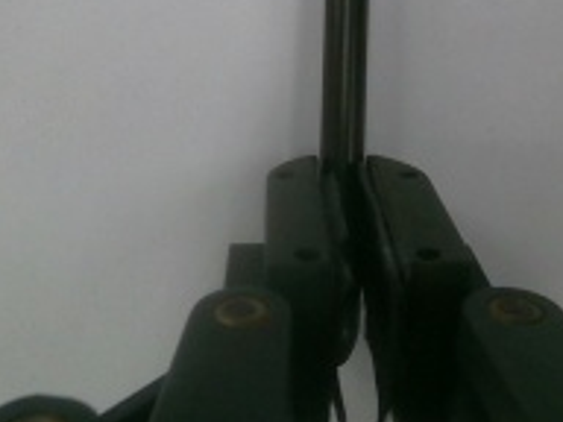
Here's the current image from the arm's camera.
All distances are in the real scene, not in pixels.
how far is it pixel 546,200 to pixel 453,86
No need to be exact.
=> 1 inch
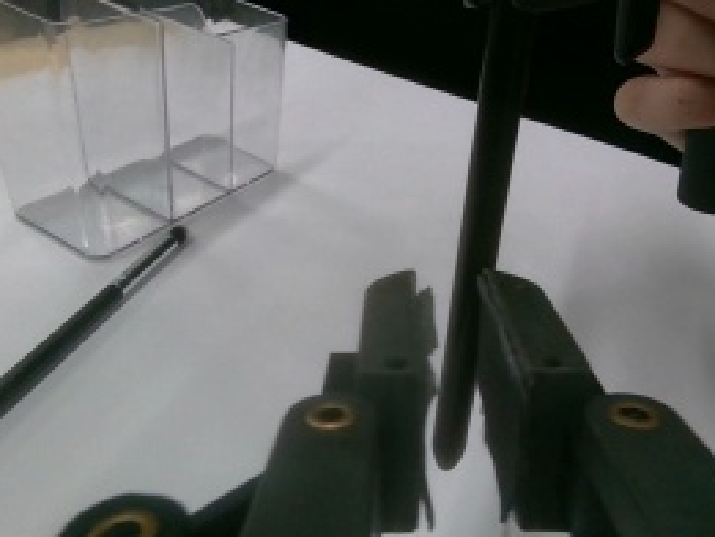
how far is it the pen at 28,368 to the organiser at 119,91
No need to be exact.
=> 4 inches
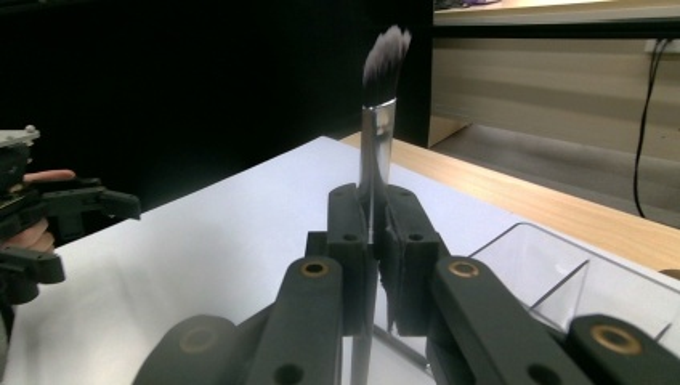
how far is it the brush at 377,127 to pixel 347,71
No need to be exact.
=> 41 inches
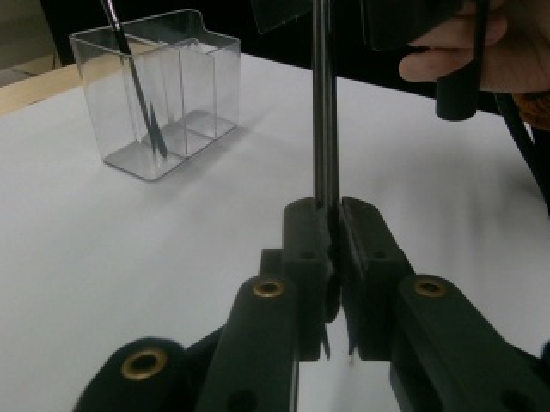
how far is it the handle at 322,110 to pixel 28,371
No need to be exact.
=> 7 inches
